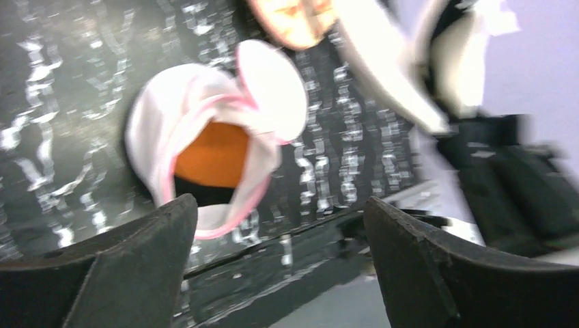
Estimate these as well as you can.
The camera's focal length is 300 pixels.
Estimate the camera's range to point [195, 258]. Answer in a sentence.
That's 38.3 cm.

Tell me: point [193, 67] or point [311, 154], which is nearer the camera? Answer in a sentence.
Point [193, 67] is nearer.

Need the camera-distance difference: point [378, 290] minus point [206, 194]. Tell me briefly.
26.0 cm more distance.

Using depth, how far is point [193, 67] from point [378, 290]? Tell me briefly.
Somewhere around 56.1 cm.

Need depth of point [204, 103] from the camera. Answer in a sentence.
That's 29.0 cm.

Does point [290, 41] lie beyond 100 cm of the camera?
No.

